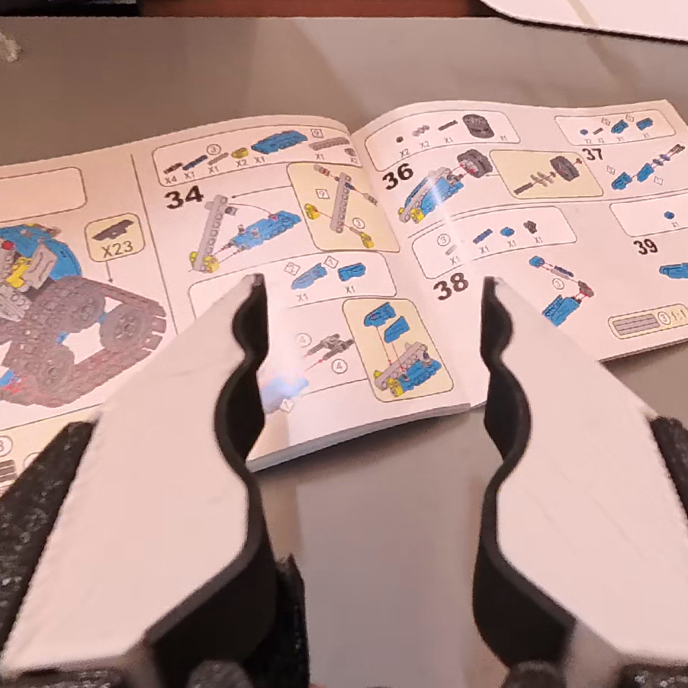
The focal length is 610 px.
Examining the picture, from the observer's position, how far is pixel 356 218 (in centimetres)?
22.3

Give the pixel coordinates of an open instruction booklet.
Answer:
(206,283)

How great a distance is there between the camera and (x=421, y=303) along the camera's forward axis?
22.1 centimetres

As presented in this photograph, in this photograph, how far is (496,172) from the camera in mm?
245

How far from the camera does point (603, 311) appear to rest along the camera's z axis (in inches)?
8.92

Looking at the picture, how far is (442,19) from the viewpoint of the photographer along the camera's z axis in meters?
0.310

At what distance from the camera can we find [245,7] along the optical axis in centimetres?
28.7

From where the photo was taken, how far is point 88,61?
0.252 m

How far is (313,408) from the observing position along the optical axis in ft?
0.597
